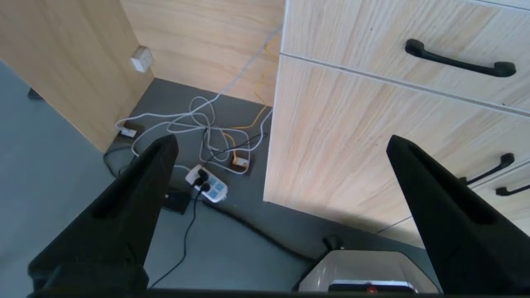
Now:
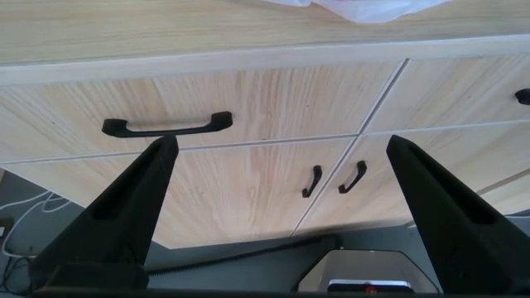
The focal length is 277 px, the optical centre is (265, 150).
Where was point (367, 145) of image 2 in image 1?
out of view
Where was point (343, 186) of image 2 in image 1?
[504, 188]
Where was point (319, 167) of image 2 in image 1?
[511, 156]
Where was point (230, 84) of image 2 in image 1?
out of view
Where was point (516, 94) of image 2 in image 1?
out of view
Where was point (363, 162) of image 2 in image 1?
out of view
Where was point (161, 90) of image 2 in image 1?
[492, 23]
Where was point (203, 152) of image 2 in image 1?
[436, 99]
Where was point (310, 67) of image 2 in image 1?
out of view
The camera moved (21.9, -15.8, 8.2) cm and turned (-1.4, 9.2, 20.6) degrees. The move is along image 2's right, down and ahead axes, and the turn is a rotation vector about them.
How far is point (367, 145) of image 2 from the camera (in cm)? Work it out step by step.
Match in image 1: out of view, so can't triangulate
Depth by eye ≈ 38.2 cm
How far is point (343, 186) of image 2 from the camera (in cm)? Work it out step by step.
Match in image 1: (504, 188)
Lens distortion: small
With the camera's turn undone = (504, 188) rotated by (1.4, -9.2, -20.6) degrees = (433, 108)
Disparity in x = 433 - 343 = 90 px
Pixels from centre = 433 - 265 = 168 px
Depth = (focal length · move right - pixels from centre · move ahead) / disparity = (277 · 21.9 - 168 · 8.2) / 90 = (6066.3 - 1377.6) / 90 = 4688.7 / 90 = 52.1 cm
